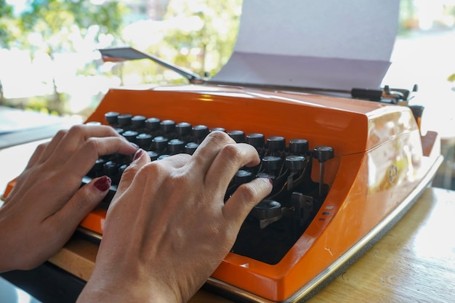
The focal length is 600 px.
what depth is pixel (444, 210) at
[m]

Depth: 0.621 metres.

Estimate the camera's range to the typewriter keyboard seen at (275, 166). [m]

0.499 metres, roughly.

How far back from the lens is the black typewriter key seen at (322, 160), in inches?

The camera is 19.6 inches from the black typewriter key seen at (322, 160).

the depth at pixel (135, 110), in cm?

It's 71.3 centimetres away.

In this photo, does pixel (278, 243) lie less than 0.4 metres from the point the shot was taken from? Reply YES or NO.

NO

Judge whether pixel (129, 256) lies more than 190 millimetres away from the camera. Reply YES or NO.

YES

